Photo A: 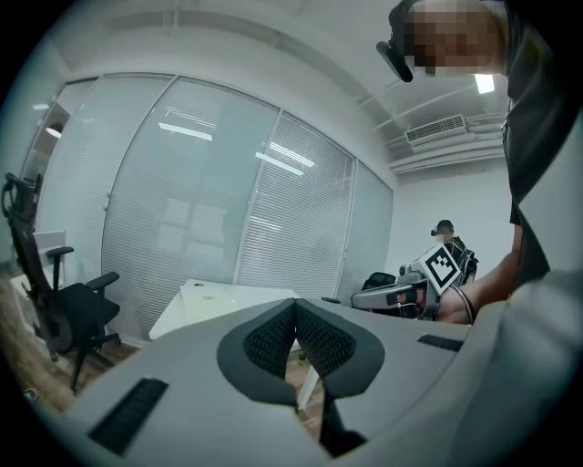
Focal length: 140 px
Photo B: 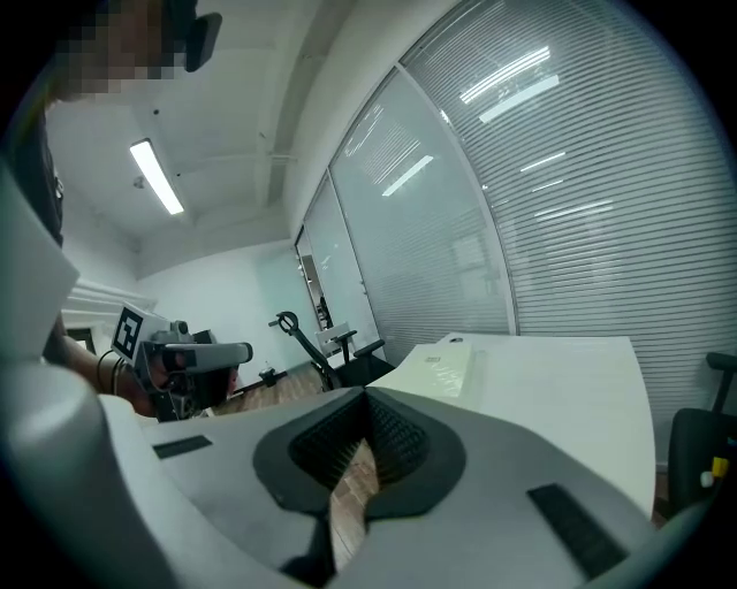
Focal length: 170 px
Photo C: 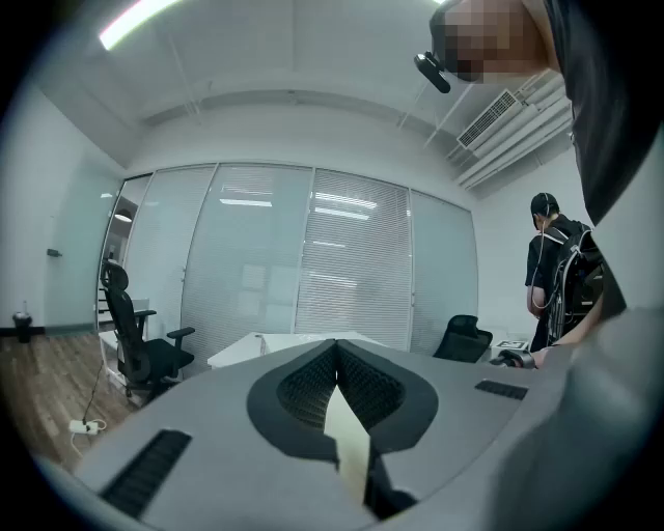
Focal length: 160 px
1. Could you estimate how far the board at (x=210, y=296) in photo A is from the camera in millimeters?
It's roughly 661 mm from the lens.
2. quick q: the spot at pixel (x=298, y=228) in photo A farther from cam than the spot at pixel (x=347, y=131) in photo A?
no
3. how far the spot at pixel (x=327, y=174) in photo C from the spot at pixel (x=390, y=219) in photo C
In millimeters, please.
Roughly 767 mm.
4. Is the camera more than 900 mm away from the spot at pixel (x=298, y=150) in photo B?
yes
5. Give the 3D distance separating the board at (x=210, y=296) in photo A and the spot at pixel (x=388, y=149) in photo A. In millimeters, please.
About 3132 mm, straight-line.
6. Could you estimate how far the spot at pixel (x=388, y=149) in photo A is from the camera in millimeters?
Looks like 1943 mm.
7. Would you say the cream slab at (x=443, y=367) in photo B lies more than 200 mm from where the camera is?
yes
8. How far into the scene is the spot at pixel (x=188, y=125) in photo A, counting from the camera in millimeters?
Its depth is about 714 mm.
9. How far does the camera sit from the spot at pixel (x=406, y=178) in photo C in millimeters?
It's 1559 mm away.
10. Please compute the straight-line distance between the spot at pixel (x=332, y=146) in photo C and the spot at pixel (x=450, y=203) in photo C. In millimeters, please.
roughly 1574 mm
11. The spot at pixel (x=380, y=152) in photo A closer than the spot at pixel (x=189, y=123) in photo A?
no
